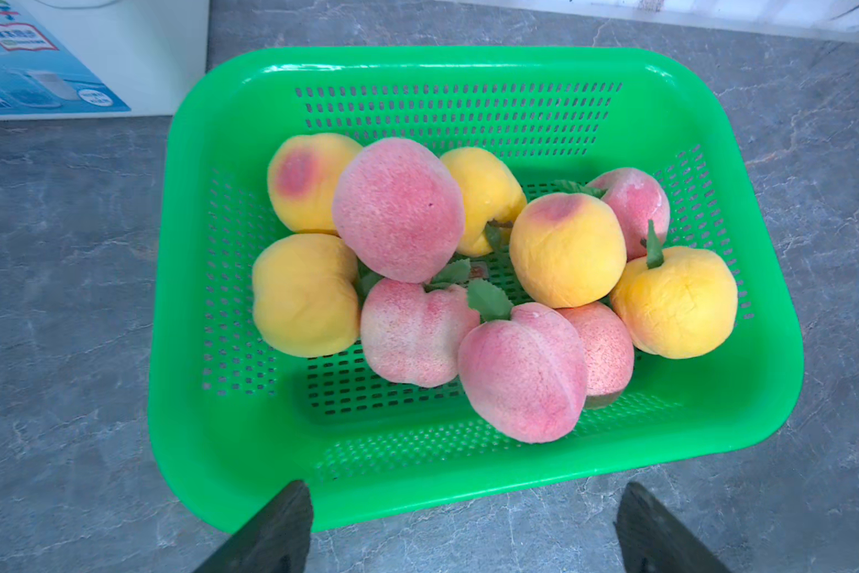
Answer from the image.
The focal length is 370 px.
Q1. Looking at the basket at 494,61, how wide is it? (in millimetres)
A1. 368

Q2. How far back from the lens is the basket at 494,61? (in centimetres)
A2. 26.3

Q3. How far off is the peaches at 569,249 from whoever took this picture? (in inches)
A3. 9.1

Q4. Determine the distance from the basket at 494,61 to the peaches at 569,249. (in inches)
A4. 5.5

